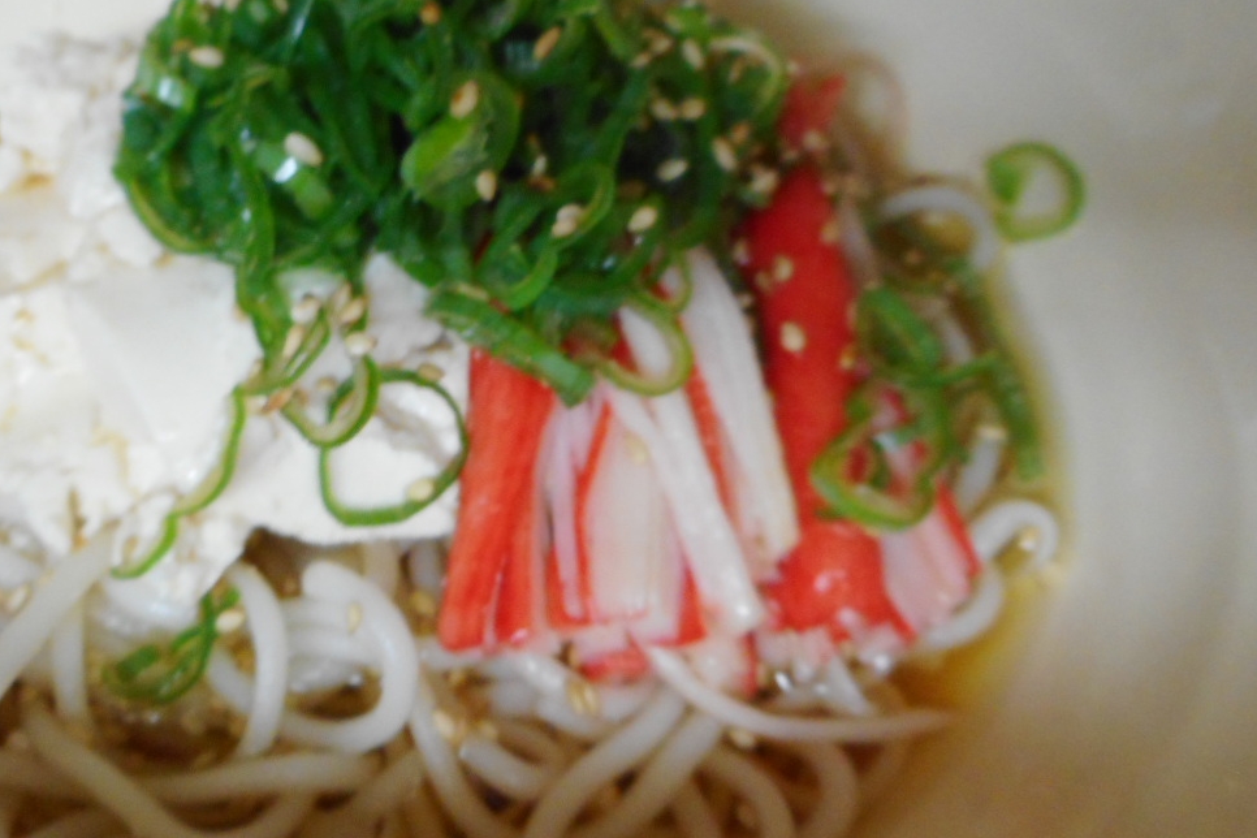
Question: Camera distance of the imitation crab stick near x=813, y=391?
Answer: 5.9 inches.

